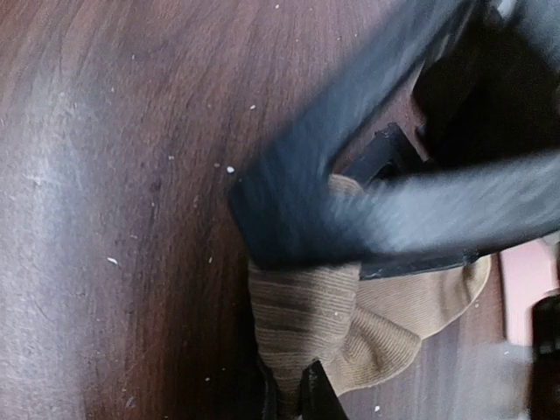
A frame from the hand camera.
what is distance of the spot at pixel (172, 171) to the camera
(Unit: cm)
9.2
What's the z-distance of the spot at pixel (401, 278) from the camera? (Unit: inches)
5.3
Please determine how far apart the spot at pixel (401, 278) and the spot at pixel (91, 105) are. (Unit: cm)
14.9
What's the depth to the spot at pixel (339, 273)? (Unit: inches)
3.1
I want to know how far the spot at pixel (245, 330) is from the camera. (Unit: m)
0.094
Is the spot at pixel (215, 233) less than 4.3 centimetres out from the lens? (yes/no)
no
